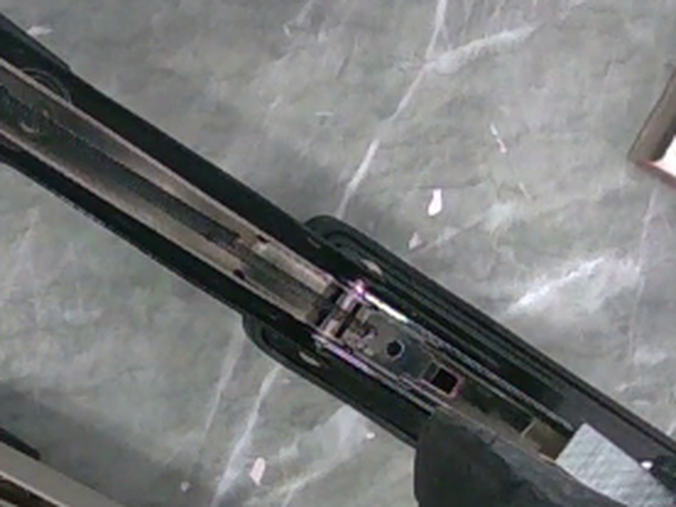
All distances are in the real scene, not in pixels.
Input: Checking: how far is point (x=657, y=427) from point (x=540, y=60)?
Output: 12 cm
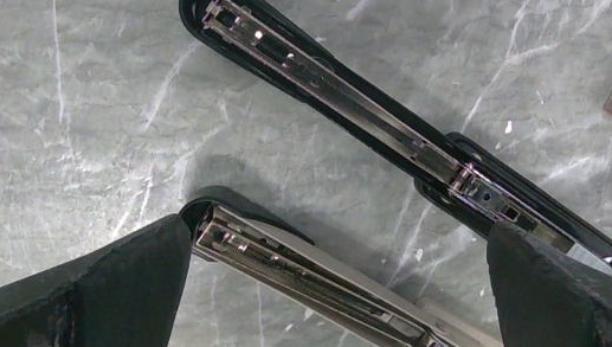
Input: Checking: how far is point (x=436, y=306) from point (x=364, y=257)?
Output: 5 cm
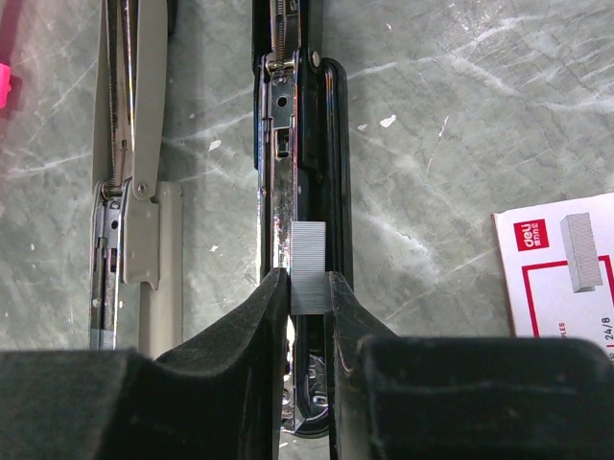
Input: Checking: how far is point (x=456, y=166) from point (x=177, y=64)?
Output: 14 cm
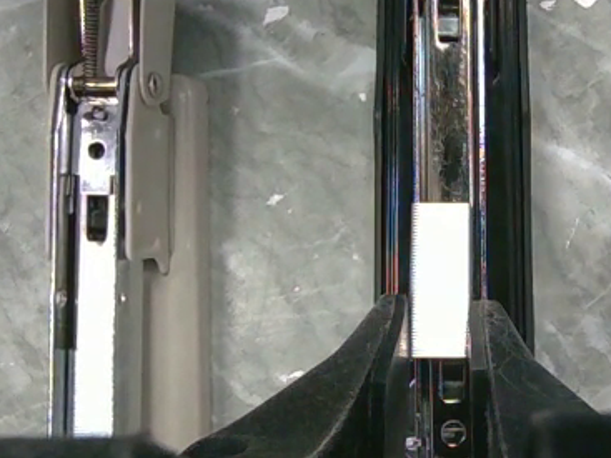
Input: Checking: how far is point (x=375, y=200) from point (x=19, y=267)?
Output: 10 cm
